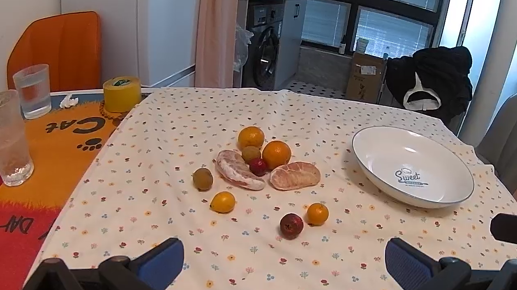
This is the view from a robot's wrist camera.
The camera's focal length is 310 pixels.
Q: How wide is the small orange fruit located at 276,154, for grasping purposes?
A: 3.9 centimetres
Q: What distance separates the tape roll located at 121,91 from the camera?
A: 50.7 centimetres
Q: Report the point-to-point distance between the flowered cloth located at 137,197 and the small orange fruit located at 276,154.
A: 19.0 centimetres
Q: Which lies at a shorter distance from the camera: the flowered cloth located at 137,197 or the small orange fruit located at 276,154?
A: the flowered cloth
